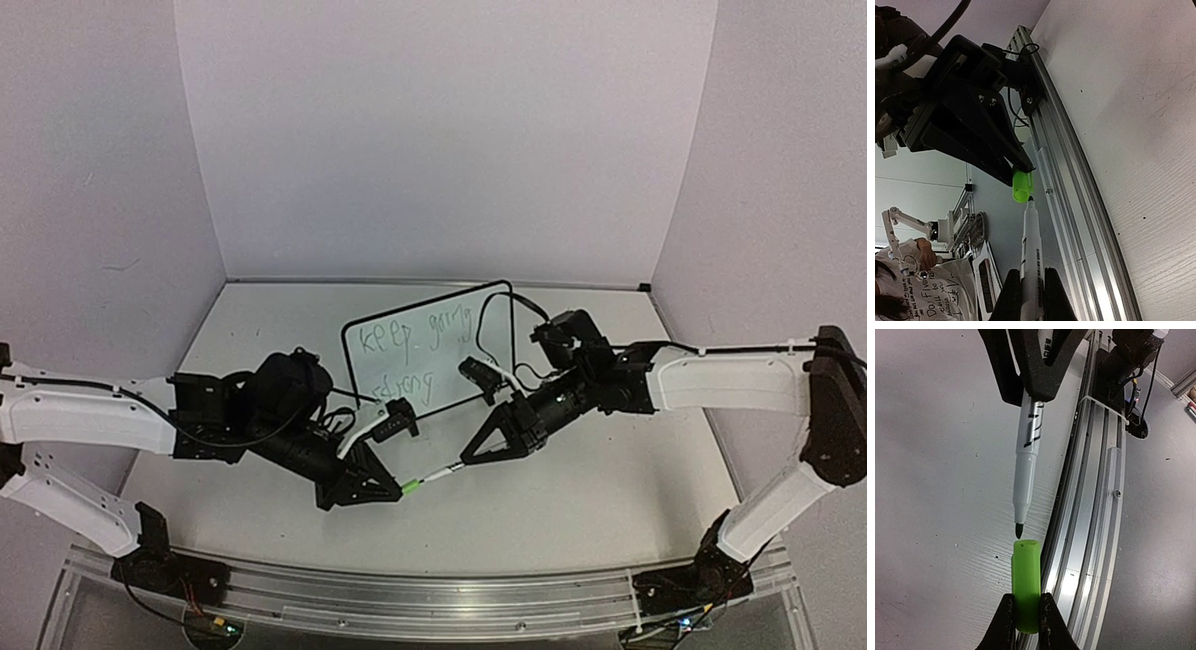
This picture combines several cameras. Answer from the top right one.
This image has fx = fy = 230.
How wide is the cap at [1021, 184], so I know how far to open the claw? I'd say 1.4 cm.
Estimate depth: the cap at [1021, 184]. About 15.4 cm.
depth of the marker at [1032, 247] 10.6 cm.
